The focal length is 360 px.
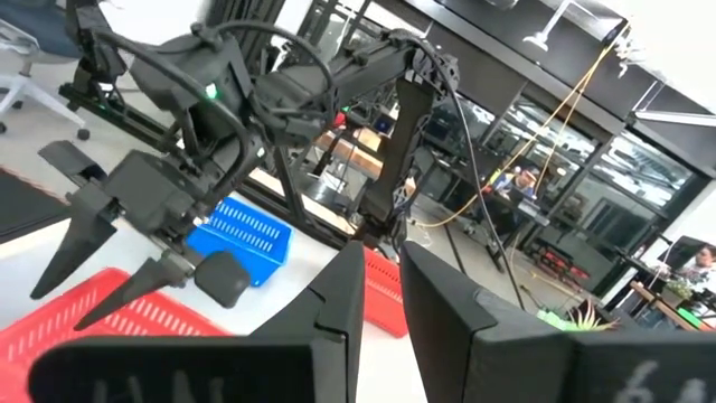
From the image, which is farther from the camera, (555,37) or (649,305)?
(555,37)

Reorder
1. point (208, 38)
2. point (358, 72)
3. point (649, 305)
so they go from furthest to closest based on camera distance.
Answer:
point (649, 305), point (358, 72), point (208, 38)

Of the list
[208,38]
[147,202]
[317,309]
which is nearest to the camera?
[317,309]

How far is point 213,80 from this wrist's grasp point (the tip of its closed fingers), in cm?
21.7

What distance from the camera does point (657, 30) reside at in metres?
3.16

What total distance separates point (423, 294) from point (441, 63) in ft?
1.51

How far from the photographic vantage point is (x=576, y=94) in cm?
387.6

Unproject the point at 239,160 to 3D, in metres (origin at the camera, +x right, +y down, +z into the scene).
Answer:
(-0.095, -0.031, 0.299)

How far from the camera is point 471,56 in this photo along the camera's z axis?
394.4 centimetres

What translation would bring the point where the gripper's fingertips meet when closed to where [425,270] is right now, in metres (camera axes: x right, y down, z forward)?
(0.006, -0.002, -0.025)

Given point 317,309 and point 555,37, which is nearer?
point 317,309

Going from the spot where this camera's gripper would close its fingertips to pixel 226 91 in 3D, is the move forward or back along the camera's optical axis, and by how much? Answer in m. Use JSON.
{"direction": "forward", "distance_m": 0.170}

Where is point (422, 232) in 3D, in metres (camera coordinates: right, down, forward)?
(0.661, 0.340, 3.635)

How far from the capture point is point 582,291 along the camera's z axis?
170.04 inches

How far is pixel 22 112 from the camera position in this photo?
1988mm

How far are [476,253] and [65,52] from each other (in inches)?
149.44

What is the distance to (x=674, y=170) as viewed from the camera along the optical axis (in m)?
4.05

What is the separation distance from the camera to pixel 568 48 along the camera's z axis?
12.276 ft

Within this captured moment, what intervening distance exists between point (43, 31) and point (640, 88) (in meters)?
4.96

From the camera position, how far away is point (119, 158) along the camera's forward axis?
6.856ft

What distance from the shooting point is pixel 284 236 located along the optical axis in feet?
1.79

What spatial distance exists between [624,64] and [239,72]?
4.68 m

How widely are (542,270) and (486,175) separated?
4.913 ft

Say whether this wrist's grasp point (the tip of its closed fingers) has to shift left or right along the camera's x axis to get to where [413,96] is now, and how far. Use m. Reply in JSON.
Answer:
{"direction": "right", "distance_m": 0.073}

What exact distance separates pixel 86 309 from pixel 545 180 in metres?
4.61

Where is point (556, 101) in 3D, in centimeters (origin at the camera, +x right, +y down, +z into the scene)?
(219.5, -105.9, 395.0)
